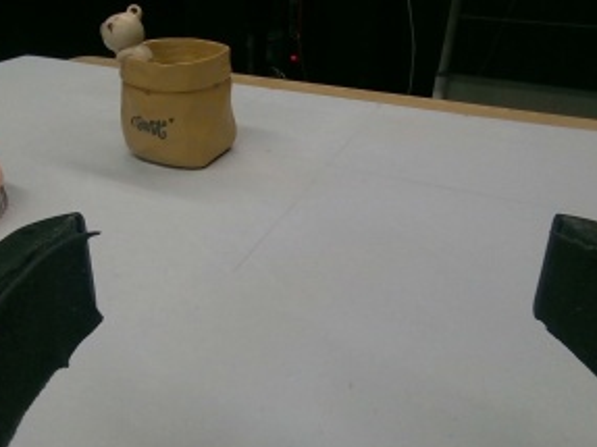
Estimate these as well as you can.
[request] Could you estimate how far the spot at (340, 425) is from the camera? [inches]
[reply] 6
[request] In this picture, how far from the camera is the pot @ (179, 102)? [inches]
[reply] 12
[request] What is the distance between the camera and the spot at (521, 107)? [inches]
[reply] 63
